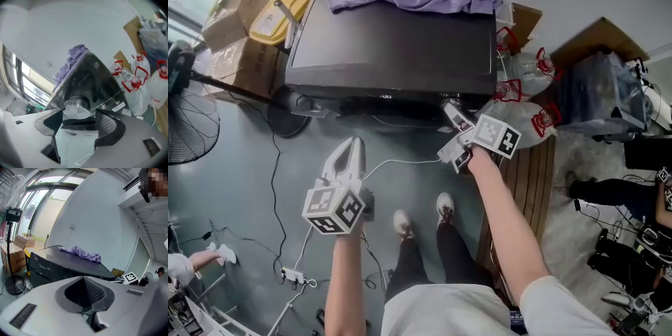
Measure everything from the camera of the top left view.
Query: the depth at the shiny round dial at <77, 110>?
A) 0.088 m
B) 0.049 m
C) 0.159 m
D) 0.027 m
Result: A
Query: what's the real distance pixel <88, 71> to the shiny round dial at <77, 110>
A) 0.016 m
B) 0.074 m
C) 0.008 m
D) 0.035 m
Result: B
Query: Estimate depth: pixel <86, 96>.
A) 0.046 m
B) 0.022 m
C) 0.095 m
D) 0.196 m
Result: C
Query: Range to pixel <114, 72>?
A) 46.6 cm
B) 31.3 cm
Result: A
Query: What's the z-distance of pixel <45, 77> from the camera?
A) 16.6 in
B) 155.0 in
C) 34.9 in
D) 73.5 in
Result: C
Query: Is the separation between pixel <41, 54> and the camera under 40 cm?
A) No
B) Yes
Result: A
